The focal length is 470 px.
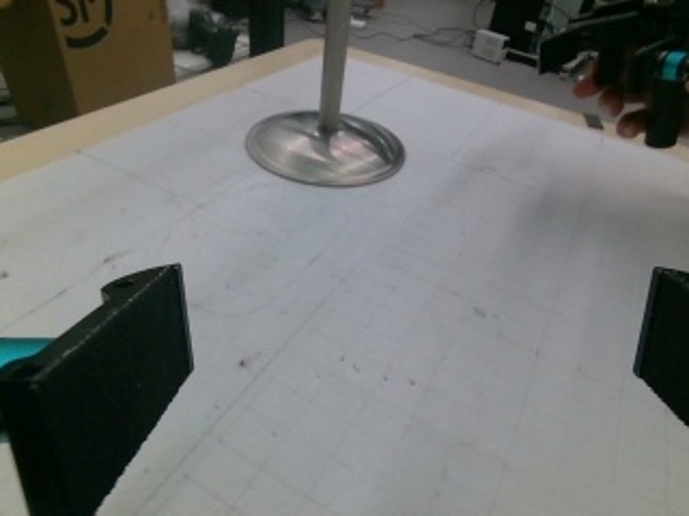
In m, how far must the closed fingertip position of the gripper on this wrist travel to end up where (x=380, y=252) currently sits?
0.217

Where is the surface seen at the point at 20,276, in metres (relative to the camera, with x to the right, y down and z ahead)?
(-0.188, 0.011, 0.277)

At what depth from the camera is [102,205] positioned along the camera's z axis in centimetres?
33.9

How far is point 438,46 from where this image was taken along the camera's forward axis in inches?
115.64

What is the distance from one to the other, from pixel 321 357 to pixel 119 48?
5.668 feet

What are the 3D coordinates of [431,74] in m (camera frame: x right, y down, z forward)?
(0.132, -0.277, 0.693)

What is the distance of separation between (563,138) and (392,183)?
0.822 ft

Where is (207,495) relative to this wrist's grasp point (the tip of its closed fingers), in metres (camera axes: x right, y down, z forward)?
(-0.071, 0.091, 0.080)

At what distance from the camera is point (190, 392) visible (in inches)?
8.98

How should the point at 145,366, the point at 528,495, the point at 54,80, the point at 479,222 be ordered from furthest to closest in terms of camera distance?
the point at 54,80
the point at 479,222
the point at 528,495
the point at 145,366

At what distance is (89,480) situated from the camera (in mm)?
64

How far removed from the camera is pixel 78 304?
0.869 ft

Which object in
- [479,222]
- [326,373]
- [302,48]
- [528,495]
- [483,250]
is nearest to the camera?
[528,495]

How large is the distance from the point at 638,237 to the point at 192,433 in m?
0.369

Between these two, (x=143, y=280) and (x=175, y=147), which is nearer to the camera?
(x=143, y=280)

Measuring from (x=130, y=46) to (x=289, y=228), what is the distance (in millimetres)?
1645

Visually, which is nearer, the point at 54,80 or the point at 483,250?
the point at 483,250

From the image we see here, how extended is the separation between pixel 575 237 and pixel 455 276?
0.127m

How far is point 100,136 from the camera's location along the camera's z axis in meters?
0.414

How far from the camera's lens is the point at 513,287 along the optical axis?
31.4 centimetres

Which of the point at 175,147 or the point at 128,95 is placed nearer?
the point at 175,147

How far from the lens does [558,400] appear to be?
244 millimetres

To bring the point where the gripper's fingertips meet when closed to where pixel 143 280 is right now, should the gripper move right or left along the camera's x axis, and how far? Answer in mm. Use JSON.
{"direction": "left", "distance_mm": 50}

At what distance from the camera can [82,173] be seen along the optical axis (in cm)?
36.7

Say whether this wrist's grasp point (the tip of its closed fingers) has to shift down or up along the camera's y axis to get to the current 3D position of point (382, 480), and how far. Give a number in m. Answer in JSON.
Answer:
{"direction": "down", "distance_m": 0.091}

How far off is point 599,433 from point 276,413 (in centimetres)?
16.3

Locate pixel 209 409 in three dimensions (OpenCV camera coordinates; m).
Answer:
(-0.063, 0.072, 0.222)
